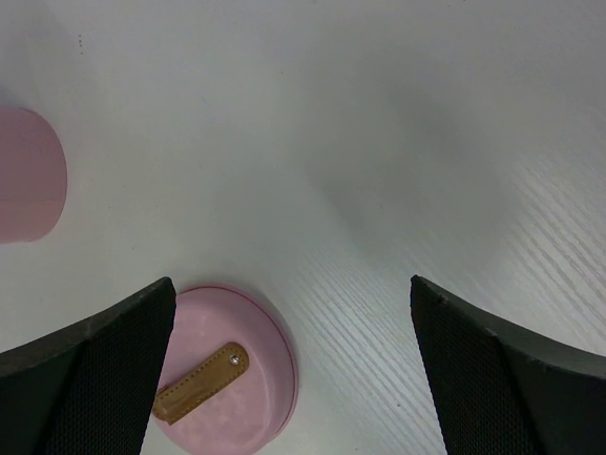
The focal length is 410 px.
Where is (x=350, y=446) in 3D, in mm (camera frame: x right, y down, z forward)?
(27, 125, 234)

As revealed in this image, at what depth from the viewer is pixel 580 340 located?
0.614ft

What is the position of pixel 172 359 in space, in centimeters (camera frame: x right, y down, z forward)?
(-7.9, 8.0, 24.7)

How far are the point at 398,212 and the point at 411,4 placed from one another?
0.337 ft

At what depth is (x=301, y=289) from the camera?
0.236 metres

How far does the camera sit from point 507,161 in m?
0.192

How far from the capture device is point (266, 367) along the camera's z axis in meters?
0.226

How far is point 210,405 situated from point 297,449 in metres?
0.060

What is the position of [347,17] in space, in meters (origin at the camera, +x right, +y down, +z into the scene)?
(0.023, -0.110, 0.214)

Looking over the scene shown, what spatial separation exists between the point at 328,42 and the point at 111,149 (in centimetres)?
16.5

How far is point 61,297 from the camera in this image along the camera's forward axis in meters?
0.313

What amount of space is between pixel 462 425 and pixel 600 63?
16.4 cm

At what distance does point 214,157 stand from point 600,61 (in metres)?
0.198

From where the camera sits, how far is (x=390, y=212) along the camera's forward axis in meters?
0.214

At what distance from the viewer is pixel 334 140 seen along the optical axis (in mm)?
222

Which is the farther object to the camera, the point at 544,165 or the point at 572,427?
the point at 544,165

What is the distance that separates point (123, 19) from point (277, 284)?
0.665 feet

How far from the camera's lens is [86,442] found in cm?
8.5

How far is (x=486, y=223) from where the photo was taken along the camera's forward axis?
197mm

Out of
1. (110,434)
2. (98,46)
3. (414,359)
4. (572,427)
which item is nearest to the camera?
(572,427)

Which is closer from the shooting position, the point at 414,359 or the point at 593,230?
the point at 593,230

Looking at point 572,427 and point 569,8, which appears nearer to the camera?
point 572,427

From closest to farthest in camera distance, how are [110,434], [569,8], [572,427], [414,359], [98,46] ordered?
1. [572,427]
2. [110,434]
3. [569,8]
4. [414,359]
5. [98,46]
